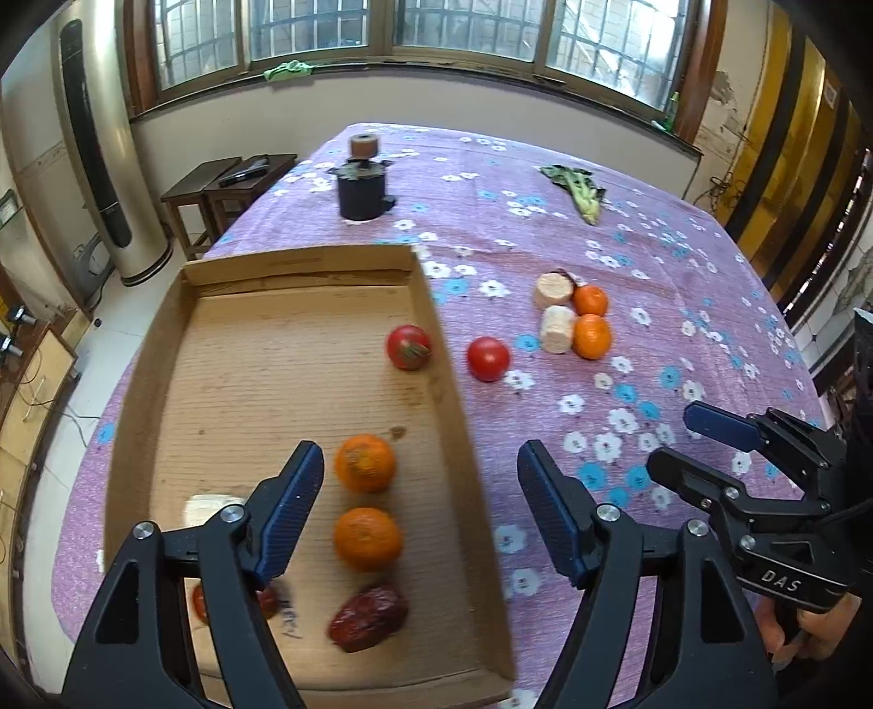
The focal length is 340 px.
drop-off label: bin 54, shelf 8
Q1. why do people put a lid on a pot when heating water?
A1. It traps heat and steam so the water boils sooner.

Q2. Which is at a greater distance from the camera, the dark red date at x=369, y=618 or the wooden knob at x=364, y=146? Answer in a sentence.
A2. Of the dark red date at x=369, y=618 and the wooden knob at x=364, y=146, the camera is farther from the wooden knob.

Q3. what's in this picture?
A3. A table with a floral purple cloth holds an open cardboard box and some scattered produce, with black gripper jaws in the foreground.

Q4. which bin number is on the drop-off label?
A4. Bin 54

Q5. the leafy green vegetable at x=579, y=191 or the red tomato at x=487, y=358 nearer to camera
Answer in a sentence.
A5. Of the leafy green vegetable at x=579, y=191 and the red tomato at x=487, y=358, the lower depth value goes to the red tomato.

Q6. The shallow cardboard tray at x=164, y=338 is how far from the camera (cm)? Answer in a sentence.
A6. The shallow cardboard tray at x=164, y=338 lies at roughly 20 centimetres from the camera.

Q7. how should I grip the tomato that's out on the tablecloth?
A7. Gently, from both sides, without squeezing hard

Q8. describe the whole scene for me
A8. A gripper's black jaws with blue pads reach over a table in a room with barred windows. The table has a patterned cloth, a shallow cardboard box and various fruit and vegetables, some inside the box and some outside. Another gripper is on the right, with part of a person's hand below it.

